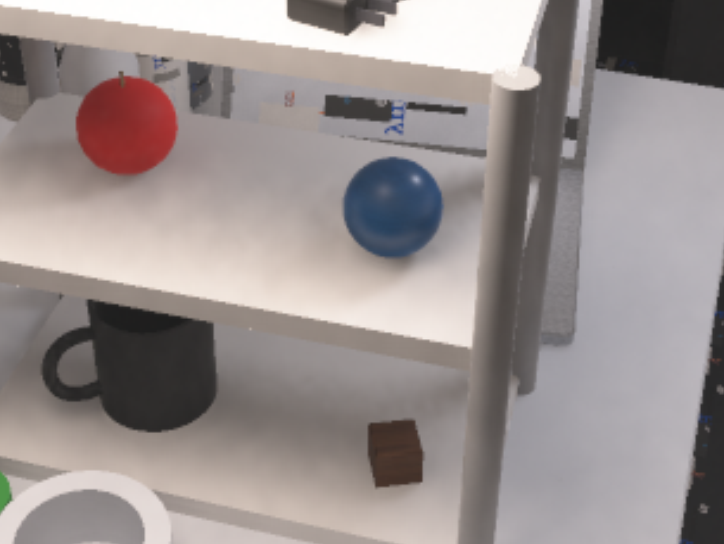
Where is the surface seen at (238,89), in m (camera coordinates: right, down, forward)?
(-0.105, -0.156, 1.191)

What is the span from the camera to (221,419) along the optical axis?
0.94m

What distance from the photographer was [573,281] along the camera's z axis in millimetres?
1059

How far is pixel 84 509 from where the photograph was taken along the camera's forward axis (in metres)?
0.86

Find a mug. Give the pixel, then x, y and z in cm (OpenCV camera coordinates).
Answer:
(141, 367), at (-14.0, 6.0, 89.1)

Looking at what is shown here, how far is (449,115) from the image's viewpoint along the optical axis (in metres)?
1.17

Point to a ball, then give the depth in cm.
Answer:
(392, 207), 76.4 cm

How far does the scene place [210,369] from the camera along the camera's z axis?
93.0cm

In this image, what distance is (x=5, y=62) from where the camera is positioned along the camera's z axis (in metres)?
1.20

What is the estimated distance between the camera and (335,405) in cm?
95.0

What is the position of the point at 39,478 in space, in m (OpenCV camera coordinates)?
(-0.209, 0.134, 0.915)

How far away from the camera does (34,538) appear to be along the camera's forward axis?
2.787ft
